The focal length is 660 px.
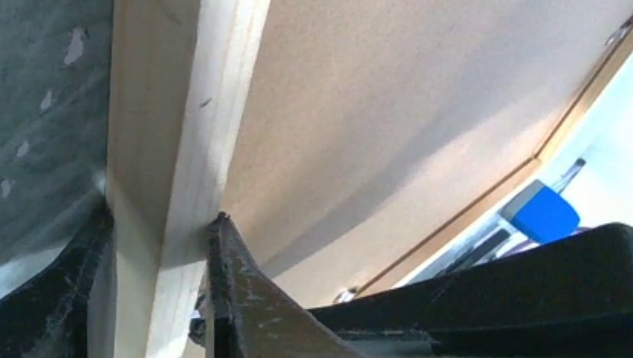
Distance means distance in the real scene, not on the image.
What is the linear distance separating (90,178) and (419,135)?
15.3cm

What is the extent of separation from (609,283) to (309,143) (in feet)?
0.265

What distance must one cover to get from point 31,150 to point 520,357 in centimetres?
13.4

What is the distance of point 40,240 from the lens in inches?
5.21

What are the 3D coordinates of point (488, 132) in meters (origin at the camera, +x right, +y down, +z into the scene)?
(0.079, -0.022, 0.331)

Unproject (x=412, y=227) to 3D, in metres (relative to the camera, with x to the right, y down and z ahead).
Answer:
(0.048, 0.025, 0.362)

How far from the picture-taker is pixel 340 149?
211mm

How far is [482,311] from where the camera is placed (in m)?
0.182

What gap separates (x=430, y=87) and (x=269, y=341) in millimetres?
166

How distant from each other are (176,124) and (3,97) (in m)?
0.029

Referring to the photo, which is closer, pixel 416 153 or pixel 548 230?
pixel 416 153

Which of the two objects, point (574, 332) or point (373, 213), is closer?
point (574, 332)

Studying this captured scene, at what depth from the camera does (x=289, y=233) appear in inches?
9.05

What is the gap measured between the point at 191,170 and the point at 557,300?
10.2 cm

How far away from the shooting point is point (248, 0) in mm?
100

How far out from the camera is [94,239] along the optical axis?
0.116 m

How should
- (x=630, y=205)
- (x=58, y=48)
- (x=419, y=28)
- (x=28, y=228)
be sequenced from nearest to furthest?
(x=58, y=48) → (x=28, y=228) → (x=419, y=28) → (x=630, y=205)

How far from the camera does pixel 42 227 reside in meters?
0.130

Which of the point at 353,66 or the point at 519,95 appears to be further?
the point at 519,95

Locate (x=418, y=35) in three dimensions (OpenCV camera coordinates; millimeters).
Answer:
(28, -41, 194)

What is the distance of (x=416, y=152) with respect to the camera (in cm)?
27.3

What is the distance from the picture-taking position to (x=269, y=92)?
0.154 metres

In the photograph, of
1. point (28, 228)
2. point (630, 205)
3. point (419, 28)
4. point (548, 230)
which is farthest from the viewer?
point (630, 205)
